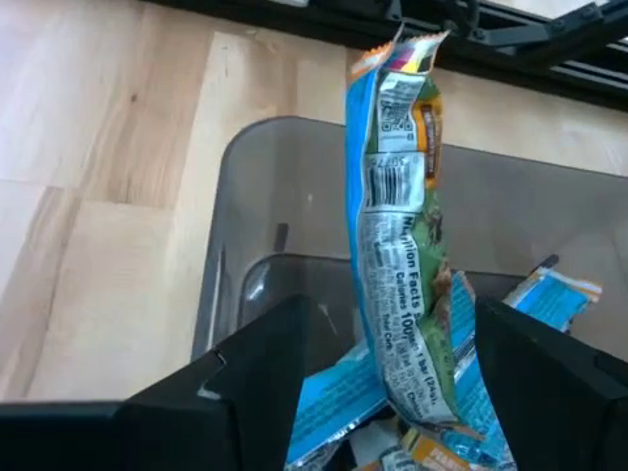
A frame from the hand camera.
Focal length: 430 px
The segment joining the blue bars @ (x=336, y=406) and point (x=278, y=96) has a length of 18.7 centimetres.
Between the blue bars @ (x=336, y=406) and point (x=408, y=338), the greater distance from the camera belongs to the blue bars @ (x=336, y=406).
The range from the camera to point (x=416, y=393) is 12.4 centimetres.
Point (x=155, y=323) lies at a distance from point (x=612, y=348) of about 23.8 centimetres.
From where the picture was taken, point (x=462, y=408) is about 14.6 centimetres away.
